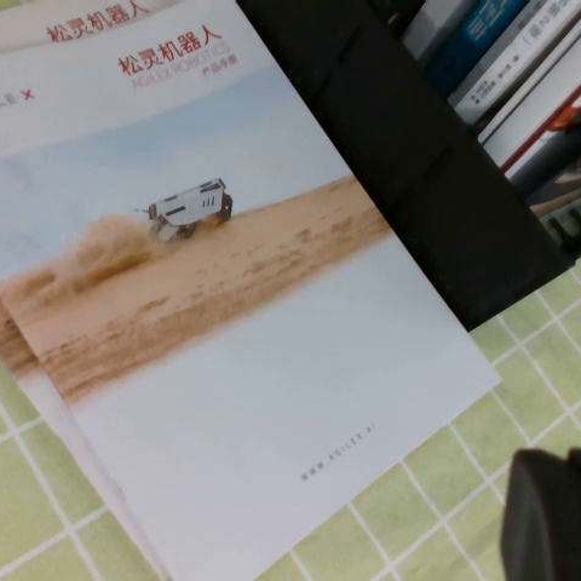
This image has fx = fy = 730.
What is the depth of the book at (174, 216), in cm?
39.1
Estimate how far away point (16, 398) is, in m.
0.325
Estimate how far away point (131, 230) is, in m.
0.376
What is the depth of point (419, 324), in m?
0.420
